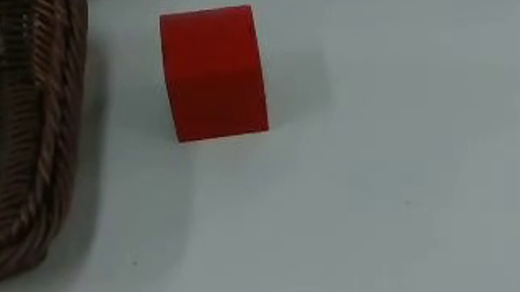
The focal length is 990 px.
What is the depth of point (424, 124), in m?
0.527
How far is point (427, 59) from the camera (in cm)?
55.8
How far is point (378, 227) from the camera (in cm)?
48.5
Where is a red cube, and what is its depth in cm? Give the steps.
Location: (212, 72)
Edge pixels: (205, 11), (221, 137)
Size in the image = √((221 − 205)² + (137 − 11)²) = 127 px
Physical size ≈ 6.6 cm
Distance = focal length × physical size / size in the image = 990 × 6.6 / 127 = 51.4 cm
